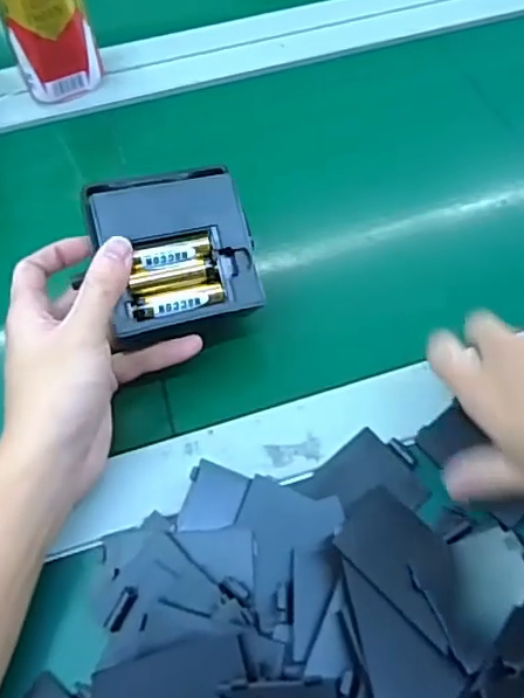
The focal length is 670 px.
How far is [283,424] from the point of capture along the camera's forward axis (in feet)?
1.254

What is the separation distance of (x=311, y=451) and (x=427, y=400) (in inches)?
2.80

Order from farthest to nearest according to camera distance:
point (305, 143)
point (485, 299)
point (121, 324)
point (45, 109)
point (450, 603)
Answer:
point (305, 143)
point (45, 109)
point (485, 299)
point (121, 324)
point (450, 603)

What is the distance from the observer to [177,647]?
1.012ft

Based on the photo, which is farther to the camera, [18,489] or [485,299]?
[485,299]

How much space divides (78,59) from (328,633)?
17.13 inches

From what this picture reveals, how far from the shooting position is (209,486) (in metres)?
0.346

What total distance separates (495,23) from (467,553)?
1.615 ft

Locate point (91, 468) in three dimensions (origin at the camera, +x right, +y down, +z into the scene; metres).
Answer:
(-0.084, 0.055, 0.351)

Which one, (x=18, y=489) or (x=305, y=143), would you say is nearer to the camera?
(x=18, y=489)

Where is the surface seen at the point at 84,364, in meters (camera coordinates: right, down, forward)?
(-0.085, 0.005, 0.330)

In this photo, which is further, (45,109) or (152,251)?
(45,109)

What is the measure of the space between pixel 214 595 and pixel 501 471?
0.452 ft

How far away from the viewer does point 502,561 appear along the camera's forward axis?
0.338m

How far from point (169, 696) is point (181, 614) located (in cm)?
2.9

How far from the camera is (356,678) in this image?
293 mm

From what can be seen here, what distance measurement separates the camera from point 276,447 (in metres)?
0.377

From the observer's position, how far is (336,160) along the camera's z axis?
606mm

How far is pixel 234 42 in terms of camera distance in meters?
0.568

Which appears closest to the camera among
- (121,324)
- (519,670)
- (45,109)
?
(519,670)

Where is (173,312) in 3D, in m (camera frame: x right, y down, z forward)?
(-0.048, -0.022, 0.371)

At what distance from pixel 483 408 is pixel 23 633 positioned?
228mm

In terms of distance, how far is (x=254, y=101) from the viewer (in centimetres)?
58.8
